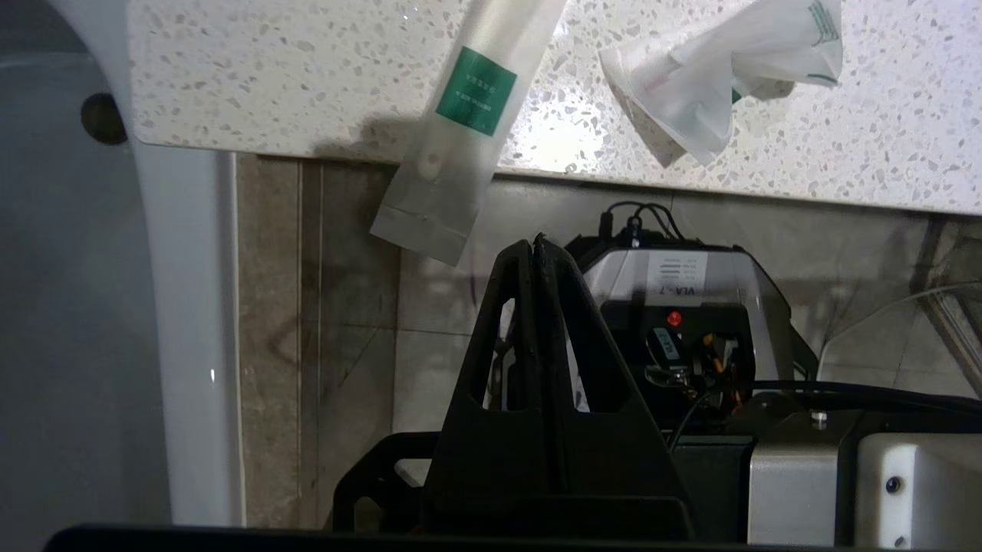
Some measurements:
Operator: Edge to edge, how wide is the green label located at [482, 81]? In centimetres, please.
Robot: 2.6
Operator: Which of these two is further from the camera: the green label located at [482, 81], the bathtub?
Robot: bathtub
